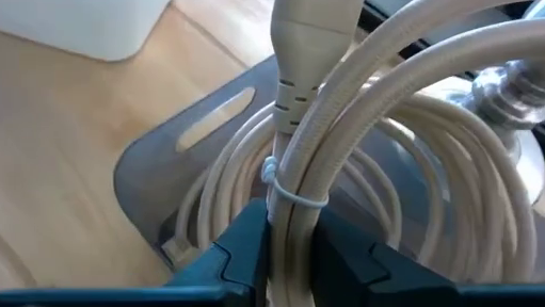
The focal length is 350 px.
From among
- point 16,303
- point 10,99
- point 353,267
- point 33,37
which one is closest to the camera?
point 16,303

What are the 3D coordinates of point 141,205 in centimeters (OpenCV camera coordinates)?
(-8.3, 3.2, 21.4)

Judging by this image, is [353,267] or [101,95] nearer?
[353,267]

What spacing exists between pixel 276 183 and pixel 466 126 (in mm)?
99

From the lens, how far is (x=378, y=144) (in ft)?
0.853

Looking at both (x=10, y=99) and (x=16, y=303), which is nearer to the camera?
(x=16, y=303)

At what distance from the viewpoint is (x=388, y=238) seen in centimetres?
22.1

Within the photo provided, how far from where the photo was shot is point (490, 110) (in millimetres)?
222

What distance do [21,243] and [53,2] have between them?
156 mm

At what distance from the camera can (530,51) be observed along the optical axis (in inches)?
3.15

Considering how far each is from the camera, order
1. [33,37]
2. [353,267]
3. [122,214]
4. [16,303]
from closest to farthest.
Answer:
1. [16,303]
2. [353,267]
3. [122,214]
4. [33,37]

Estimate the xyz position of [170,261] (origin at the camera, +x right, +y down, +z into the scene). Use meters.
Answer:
(-0.060, 0.063, 0.200)

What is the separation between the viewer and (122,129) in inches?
9.44

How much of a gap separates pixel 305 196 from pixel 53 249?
174 mm

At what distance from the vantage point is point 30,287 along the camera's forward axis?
17.7 cm

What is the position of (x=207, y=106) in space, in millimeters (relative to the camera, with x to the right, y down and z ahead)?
(-50, -37, 266)

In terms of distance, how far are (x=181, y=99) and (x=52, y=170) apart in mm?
101

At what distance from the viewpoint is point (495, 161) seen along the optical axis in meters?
0.146

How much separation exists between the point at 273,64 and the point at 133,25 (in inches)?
4.60

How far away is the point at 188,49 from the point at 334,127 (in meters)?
0.243

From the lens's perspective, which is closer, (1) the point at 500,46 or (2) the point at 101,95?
(1) the point at 500,46

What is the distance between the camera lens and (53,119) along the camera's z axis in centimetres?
23.2

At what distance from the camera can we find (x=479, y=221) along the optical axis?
150mm
